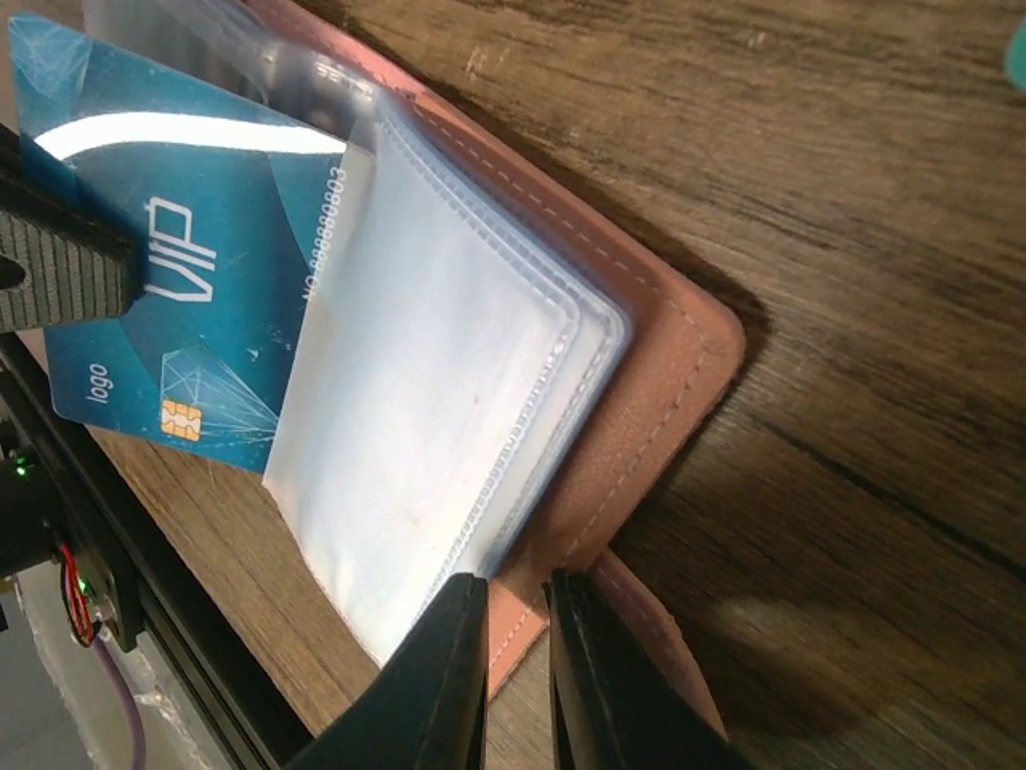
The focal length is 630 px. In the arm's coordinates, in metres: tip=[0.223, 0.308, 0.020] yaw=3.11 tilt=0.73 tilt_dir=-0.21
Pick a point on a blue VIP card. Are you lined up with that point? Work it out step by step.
Blue VIP card: pixel (222, 185)
Going straight down, the gripper lands at: (528, 604)
Error right in the picture ≈ -0.054 m
Error up in the picture ≈ 0.061 m
Picture right, in the arm's axes = (cos(yaw), sin(yaw)) = (cos(3.11), sin(3.11)) = (-1.000, 0.032)
Picture up, in the arm's axes = (-sin(yaw), cos(yaw)) = (-0.032, -1.000)
Move = error right × picture right + error up × picture up = -0.054 × (-1.000, 0.032) + 0.061 × (-0.032, -1.000) = (0.052, -0.063) m
New position = tip + move = (0.223, 0.308) + (0.052, -0.063) = (0.275, 0.245) m
Length of the move = √(0.052² + (-0.063)²) = 0.082 m
Lined up (within 0.02 m)? 0.082 ≥ 0.02, so no
